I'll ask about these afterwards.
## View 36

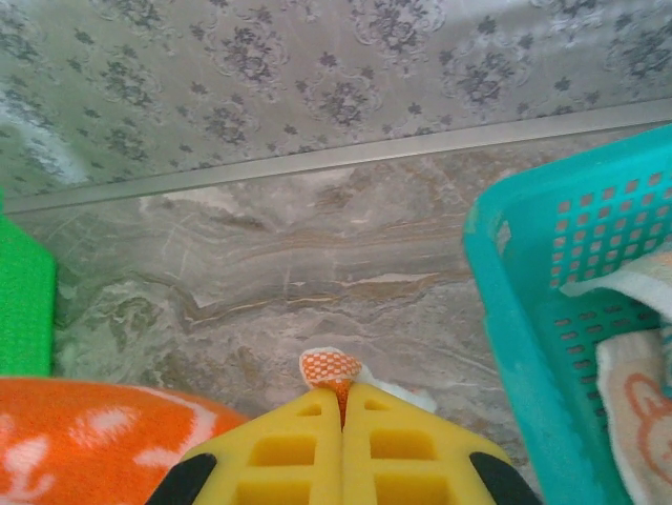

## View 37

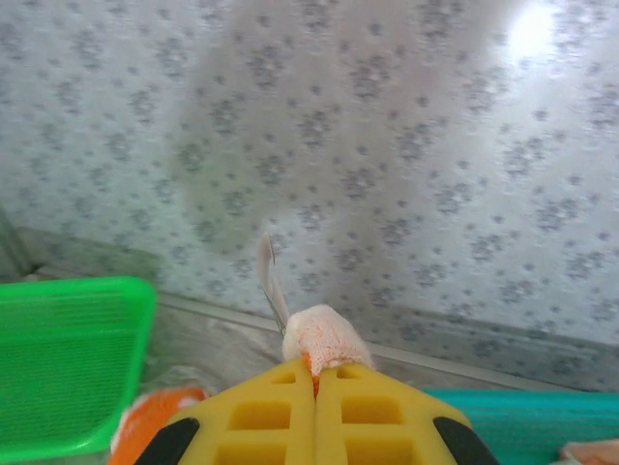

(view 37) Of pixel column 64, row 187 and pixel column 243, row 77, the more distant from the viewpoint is pixel column 64, row 187.
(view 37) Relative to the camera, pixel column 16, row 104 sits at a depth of fifty-four centimetres.
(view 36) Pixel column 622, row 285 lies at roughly twenty centimetres from the camera.
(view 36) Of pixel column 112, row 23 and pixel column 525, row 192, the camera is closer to pixel column 525, row 192.
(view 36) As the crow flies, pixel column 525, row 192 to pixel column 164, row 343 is twenty-nine centimetres.
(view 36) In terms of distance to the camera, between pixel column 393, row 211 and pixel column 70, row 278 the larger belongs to pixel column 70, row 278.
